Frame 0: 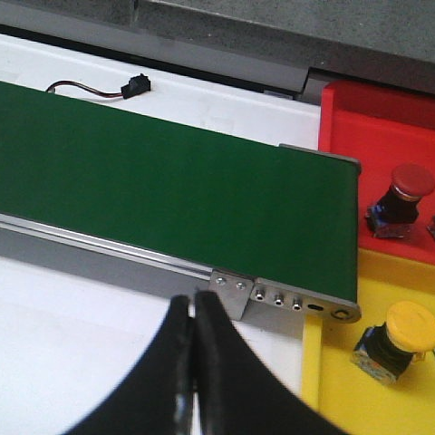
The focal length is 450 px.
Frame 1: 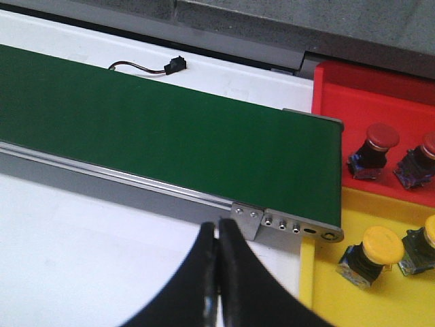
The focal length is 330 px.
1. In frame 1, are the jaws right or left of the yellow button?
left
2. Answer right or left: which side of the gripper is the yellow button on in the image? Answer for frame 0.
right
